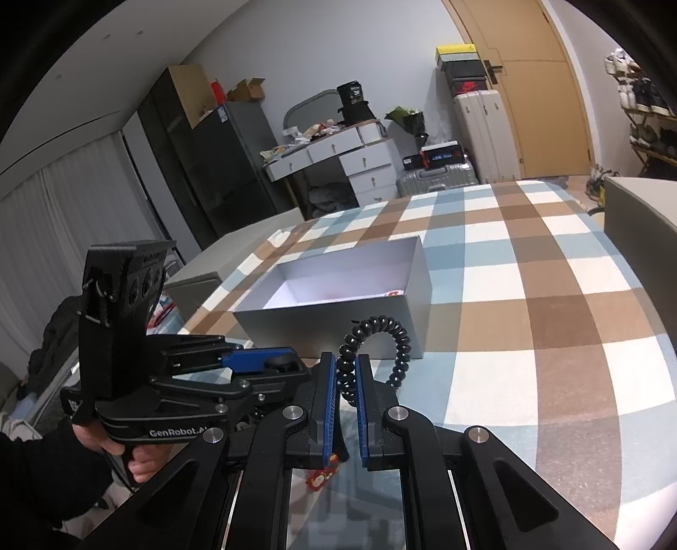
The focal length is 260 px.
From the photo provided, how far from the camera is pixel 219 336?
0.206m

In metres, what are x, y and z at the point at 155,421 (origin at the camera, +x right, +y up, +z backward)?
(-0.095, -0.064, -0.093)

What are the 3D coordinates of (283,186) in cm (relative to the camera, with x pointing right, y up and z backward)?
(-53.5, 91.7, -206.8)

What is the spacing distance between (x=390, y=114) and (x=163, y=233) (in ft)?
9.494

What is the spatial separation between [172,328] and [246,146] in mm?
1621

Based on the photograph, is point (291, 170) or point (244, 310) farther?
point (291, 170)

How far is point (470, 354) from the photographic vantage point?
182 mm

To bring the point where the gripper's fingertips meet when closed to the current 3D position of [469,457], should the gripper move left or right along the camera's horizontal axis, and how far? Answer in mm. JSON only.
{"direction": "right", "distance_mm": 34}

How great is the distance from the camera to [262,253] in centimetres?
61.2

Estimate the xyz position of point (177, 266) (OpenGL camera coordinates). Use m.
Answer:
(-1.220, 0.197, -1.606)

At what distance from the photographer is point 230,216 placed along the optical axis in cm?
223.5

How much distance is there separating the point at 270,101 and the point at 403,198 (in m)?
2.159

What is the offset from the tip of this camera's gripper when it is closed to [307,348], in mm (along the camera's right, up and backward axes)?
(-38, -16, -112)

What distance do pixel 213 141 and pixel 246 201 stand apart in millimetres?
643

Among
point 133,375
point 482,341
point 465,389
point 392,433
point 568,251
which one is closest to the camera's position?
point 392,433

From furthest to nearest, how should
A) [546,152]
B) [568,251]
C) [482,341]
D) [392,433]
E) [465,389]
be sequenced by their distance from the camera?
[546,152] → [568,251] → [482,341] → [465,389] → [392,433]

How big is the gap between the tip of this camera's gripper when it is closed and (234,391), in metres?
0.067

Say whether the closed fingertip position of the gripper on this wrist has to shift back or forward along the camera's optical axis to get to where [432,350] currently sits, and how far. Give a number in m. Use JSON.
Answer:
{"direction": "forward", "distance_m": 0.073}

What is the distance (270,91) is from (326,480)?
2.657 m

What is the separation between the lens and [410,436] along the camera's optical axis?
66mm

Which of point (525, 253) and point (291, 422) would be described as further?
point (525, 253)

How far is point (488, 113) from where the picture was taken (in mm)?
1090

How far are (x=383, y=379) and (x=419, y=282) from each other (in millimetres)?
83

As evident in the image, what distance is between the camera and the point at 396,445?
67 mm

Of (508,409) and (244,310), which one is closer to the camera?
(508,409)

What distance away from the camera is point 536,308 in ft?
0.610

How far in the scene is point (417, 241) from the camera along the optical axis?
227 millimetres
